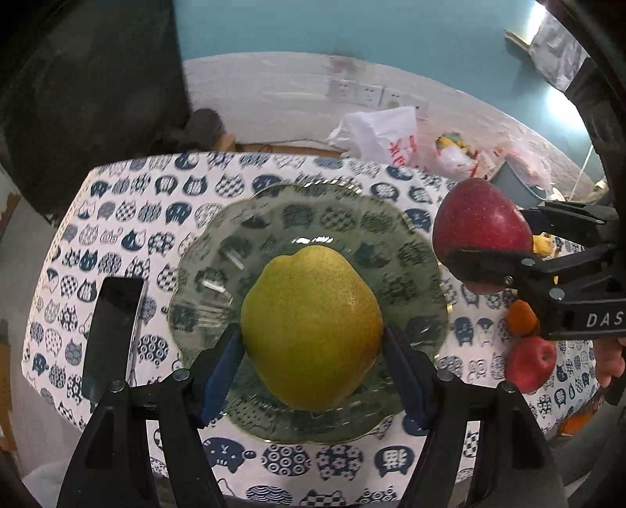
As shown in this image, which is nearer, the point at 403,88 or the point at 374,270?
the point at 374,270

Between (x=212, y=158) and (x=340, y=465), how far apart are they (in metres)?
0.394

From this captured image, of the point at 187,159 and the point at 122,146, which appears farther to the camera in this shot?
the point at 122,146

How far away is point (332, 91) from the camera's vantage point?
628mm

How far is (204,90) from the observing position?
2.012 ft

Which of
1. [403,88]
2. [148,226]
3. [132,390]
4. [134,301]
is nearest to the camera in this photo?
[132,390]

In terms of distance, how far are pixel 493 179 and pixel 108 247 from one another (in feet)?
3.688

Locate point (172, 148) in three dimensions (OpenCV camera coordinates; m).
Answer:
(-0.436, -0.364, 0.601)

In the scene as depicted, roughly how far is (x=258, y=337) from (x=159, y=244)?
0.244 m

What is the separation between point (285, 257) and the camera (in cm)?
11.1

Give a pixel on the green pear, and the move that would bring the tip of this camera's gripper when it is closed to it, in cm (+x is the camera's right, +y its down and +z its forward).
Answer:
[311, 328], offset (0.0, -0.9, -3.9)

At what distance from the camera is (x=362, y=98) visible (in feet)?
2.095

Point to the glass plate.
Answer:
(414, 250)

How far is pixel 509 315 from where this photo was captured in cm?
23.1

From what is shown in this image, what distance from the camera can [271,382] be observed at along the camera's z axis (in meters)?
0.098

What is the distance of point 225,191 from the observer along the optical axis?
0.961 feet

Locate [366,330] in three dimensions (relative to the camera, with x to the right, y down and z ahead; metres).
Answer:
(0.023, 0.029, 0.098)

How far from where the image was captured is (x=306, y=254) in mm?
106

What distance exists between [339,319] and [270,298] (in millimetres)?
30
